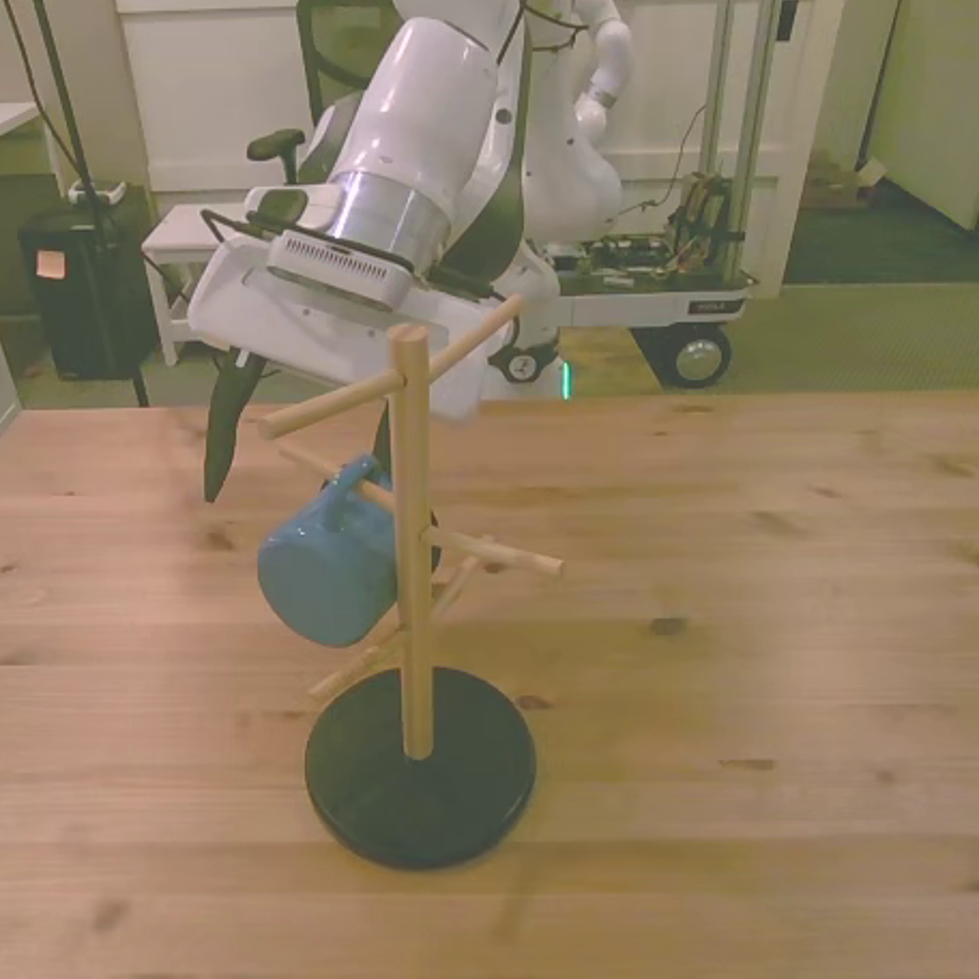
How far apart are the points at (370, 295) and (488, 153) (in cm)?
21.9
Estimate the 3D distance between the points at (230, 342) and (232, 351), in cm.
0.6
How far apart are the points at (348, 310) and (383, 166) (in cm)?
9.2
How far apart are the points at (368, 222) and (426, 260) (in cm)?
4.7
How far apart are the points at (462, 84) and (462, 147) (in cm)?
3.9
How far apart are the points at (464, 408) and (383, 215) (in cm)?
13.2
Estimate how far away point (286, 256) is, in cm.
55.1
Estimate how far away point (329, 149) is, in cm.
59.1
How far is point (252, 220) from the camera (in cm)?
55.2
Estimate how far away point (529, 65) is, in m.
0.711
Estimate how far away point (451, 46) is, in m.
0.548
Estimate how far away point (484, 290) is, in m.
0.553
